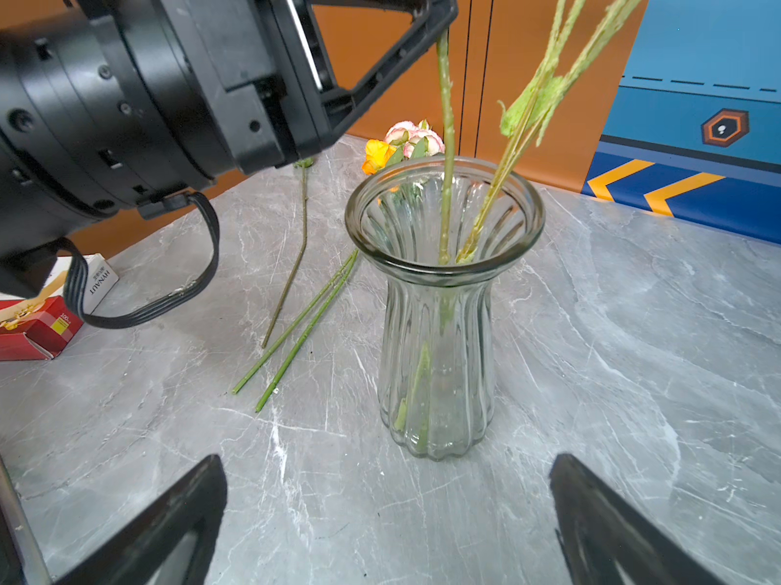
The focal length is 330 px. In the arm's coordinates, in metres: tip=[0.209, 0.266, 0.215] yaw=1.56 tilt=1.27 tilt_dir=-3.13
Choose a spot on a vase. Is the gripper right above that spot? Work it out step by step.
Vase: at (436, 358)
Where the gripper would land: (412, 575)
Error right in the image ~ 0.026 m
Error up in the image ~ 0.083 m
Image right, in the arm's axes = (cos(yaw), sin(yaw)) = (cos(1.56), sin(1.56)) = (0.011, 1.000)
Image up, in the arm's axes = (-sin(yaw), cos(yaw)) = (-1.000, 0.011)
Move = error right * image right + error up * image up = 0.026 * (0.011, 1.000) + 0.083 * (-1.000, 0.011) = (-0.083, 0.027) m
New position = tip + move = (0.209, 0.266) + (-0.083, 0.027) = (0.126, 0.293) m
Length of the move = sqrt((-0.083)**2 + 0.027**2) = 0.087 m
Lined up (within 0.02 m)? 0.087 >= 0.02, so no
